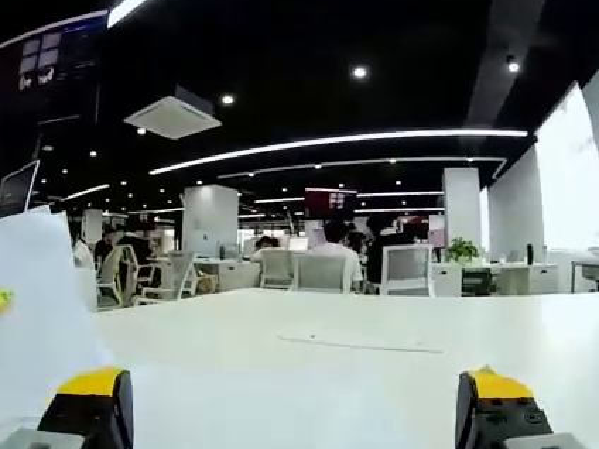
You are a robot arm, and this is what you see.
From the camera, how far is the surface at x=113, y=295?
Options: 8.0 ft | 5.4 ft | 3.7 ft | 11.7 ft

8.0 ft

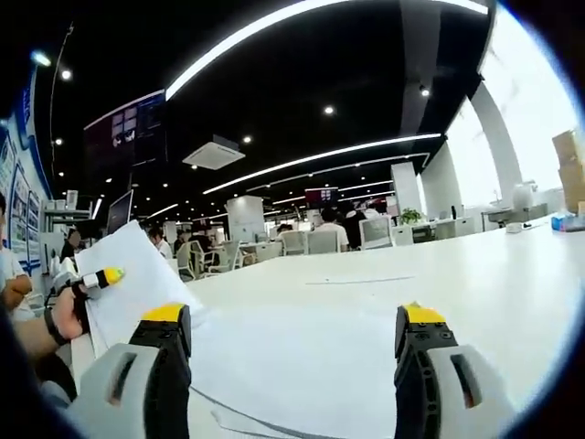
From the camera, how far is the surface at x=339, y=92?
Options: 2.5 ft | 4.4 ft | 7.8 ft | 1.4 ft

7.8 ft

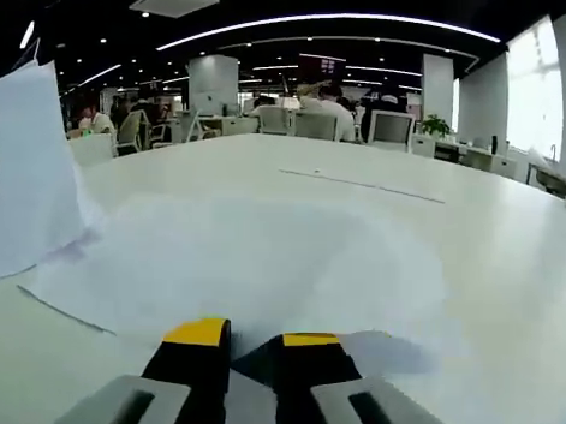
From the camera, how far is the surface at x=138, y=156?
Options: 1.8 ft | 1.1 ft | 3.0 ft | 0.7 ft

1.8 ft

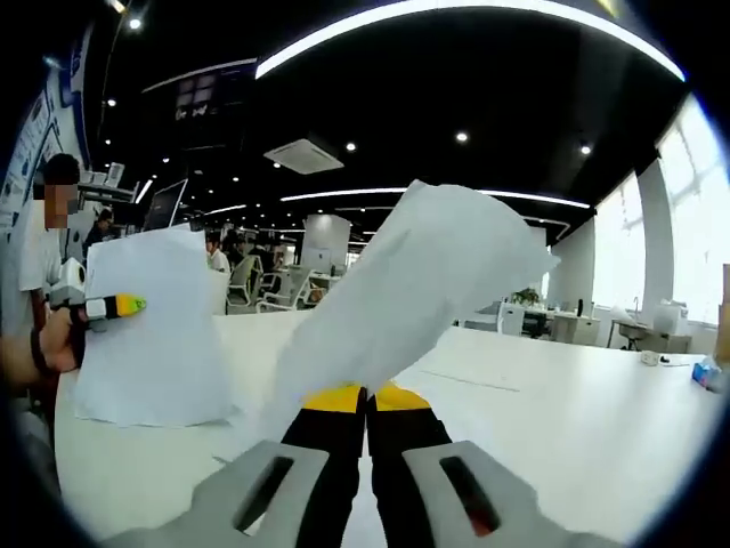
From the camera, how far is the surface at x=161, y=317?
Options: 0.8 ft | 1.5 ft

0.8 ft

